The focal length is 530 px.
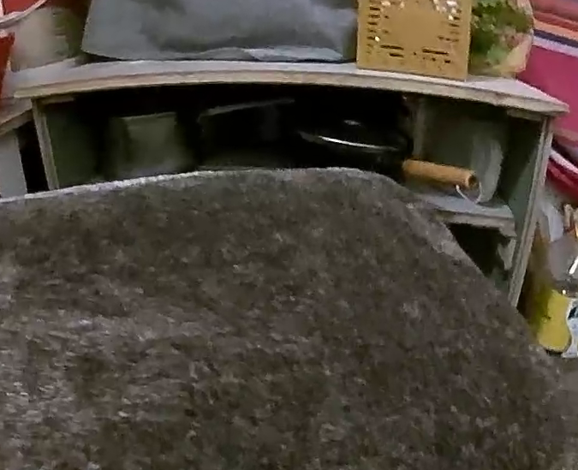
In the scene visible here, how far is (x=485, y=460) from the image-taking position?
16.7 cm

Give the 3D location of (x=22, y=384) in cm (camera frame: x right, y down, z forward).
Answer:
(-11.7, 6.1, 20.4)

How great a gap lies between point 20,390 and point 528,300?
102.8 centimetres

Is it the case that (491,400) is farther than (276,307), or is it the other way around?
(276,307)

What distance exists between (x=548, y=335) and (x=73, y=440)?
3.258ft

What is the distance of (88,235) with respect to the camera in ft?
1.096

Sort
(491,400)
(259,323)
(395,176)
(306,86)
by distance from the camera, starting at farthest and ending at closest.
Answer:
(306,86) → (395,176) → (259,323) → (491,400)

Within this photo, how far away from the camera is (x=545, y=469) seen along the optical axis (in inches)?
6.31

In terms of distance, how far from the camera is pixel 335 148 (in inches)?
29.48

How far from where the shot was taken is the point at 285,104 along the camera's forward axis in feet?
2.783

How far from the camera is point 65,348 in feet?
0.747

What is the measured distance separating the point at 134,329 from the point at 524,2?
910 mm

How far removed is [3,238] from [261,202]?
0.599ft

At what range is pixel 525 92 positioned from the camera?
0.693 metres

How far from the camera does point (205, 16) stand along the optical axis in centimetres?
75.2

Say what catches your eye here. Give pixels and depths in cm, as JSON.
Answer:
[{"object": "tabletop", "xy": [261, 345], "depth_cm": 22.7}]

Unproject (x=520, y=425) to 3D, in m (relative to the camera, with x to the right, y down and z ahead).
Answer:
(0.091, 0.069, 0.181)

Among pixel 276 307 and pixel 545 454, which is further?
pixel 276 307
